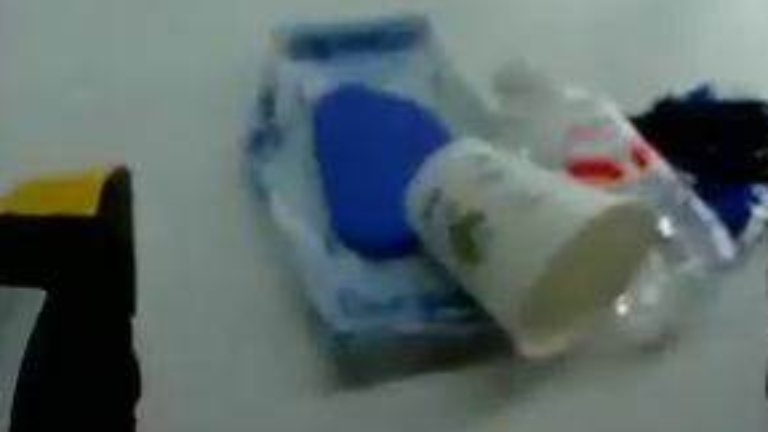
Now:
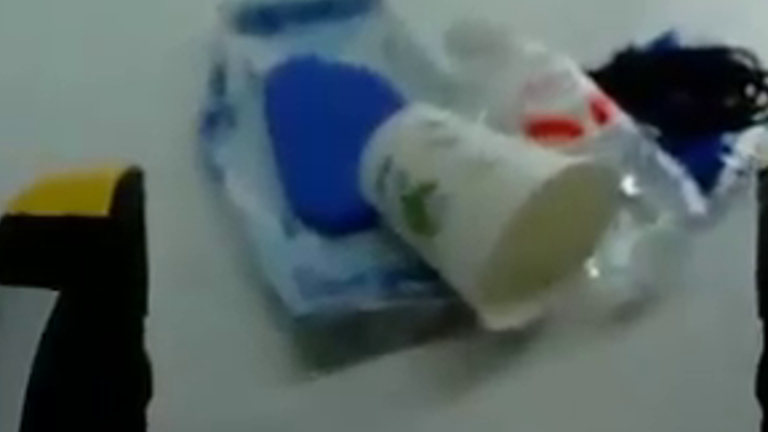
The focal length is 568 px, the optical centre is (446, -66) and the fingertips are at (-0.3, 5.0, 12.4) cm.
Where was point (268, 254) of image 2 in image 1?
[311, 274]
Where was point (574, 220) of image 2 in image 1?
[614, 257]
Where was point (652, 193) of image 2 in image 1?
[685, 236]
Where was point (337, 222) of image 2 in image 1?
[379, 247]
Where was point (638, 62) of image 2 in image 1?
[677, 112]
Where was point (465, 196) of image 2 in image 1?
[511, 228]
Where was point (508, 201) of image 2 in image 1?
[553, 235]
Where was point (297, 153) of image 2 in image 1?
[343, 178]
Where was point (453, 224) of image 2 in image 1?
[497, 254]
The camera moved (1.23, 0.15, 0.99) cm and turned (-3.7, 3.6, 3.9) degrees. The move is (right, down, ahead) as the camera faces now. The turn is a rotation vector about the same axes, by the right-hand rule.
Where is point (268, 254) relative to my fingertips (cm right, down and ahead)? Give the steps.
Match in image 1: (311, 274)
Lens distortion: too large to triangulate
Estimated depth ≈ 19.2 cm
Right of the camera ≈ -7.1 cm
Down from the camera ≈ 12.8 cm
From the fingertips = (right, down, depth) - fingertips = (-7.1, 12.8, 19.2) - (-0.3, 5.0, 12.4) = (-6.8, 7.8, 6.8) cm
Between the fingers? no
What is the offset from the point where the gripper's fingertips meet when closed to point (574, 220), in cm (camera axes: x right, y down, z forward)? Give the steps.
Match in image 1: (614, 257)
Lens distortion: too large to triangulate
Estimated depth ≈ 18.2 cm
Right of the camera ≈ 4.6 cm
Down from the camera ≈ 10.3 cm
From the fingertips = (right, down, depth) - fingertips = (4.6, 10.3, 18.2) - (-0.3, 5.0, 12.4) = (4.9, 5.3, 5.8) cm
Between the fingers? no
